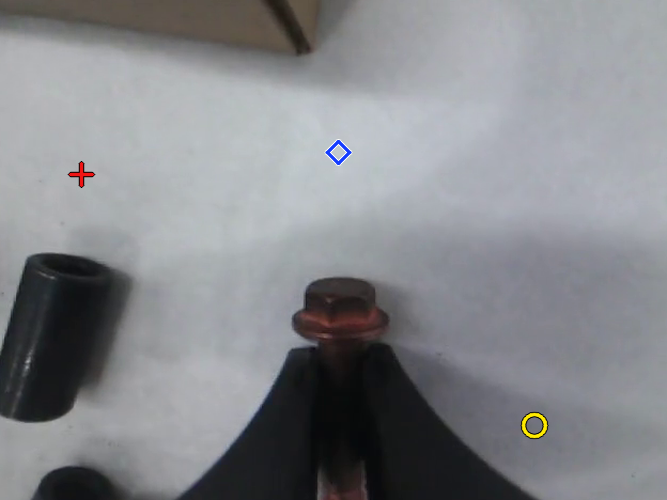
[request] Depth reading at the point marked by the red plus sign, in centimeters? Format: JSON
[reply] {"estimate_cm": 11.9}
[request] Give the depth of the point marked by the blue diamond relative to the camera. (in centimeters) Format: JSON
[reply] {"estimate_cm": 11.4}
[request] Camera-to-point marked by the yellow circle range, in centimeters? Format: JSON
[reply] {"estimate_cm": 11.8}
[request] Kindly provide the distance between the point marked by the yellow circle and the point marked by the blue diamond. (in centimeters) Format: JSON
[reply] {"estimate_cm": 7.4}
